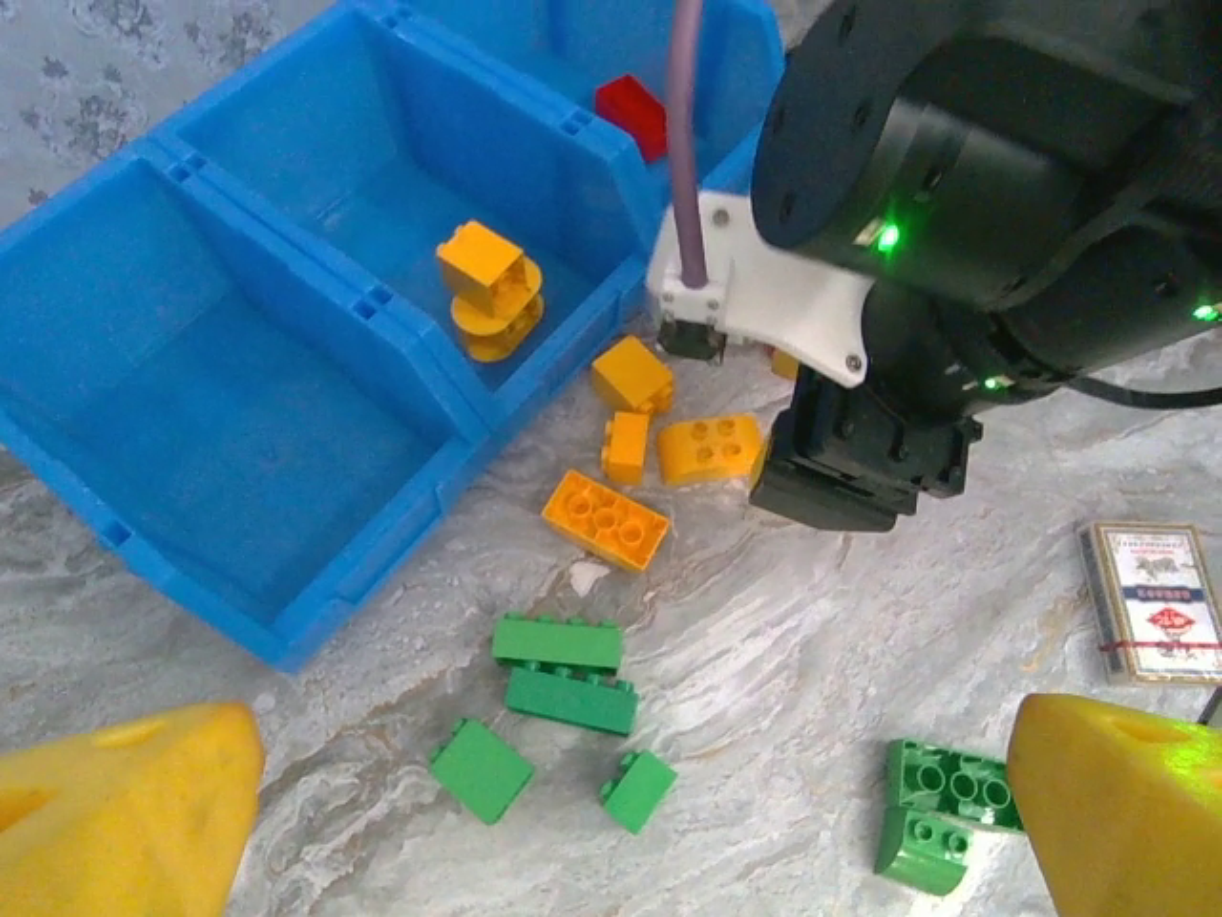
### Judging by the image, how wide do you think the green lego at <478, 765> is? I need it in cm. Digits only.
4.1

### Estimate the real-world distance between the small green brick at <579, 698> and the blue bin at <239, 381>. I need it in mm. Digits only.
286

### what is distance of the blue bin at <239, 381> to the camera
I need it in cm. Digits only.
45.9

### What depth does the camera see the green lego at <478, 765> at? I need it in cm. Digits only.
34.8

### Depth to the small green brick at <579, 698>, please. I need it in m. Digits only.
0.363

